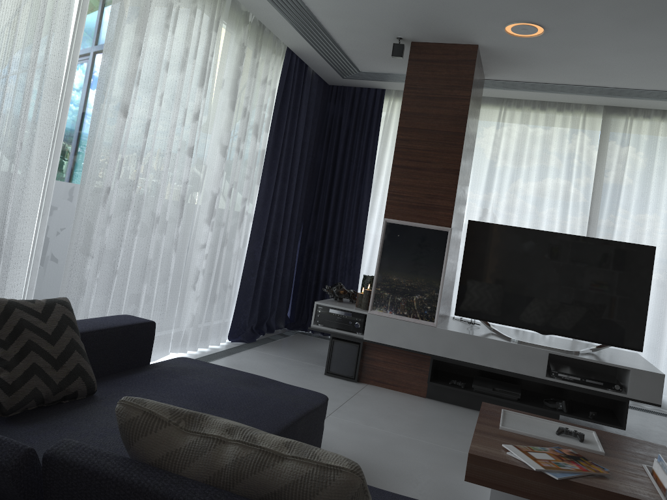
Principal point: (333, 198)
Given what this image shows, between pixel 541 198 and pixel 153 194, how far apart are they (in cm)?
351

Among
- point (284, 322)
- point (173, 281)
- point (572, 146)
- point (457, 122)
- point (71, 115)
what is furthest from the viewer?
point (284, 322)

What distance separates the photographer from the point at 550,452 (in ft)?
7.15

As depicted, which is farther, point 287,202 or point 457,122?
point 287,202

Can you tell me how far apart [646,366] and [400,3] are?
9.32 ft

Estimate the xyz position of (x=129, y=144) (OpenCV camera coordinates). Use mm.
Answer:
(-1177, -314, 3316)

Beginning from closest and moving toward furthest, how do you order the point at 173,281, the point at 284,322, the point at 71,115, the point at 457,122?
the point at 71,115, the point at 173,281, the point at 457,122, the point at 284,322

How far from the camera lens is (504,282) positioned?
13.4ft

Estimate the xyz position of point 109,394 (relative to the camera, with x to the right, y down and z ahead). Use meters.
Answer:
(-0.82, 0.72, 2.12)

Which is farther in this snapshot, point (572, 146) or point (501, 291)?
point (572, 146)

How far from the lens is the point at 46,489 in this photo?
992 millimetres

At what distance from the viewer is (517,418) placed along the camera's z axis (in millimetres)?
2608

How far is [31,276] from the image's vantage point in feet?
9.51

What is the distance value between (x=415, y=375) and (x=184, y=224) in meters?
1.93

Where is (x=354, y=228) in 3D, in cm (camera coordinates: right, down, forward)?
(21, 30, 579)

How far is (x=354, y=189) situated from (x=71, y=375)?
4106 millimetres

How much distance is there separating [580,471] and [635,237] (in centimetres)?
354

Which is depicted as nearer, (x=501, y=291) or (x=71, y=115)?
(x=71, y=115)

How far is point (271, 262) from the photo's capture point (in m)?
5.27

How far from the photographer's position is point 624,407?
11.9ft

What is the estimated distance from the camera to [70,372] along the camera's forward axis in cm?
195

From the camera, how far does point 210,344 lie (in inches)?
178

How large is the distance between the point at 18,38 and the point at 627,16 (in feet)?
10.6
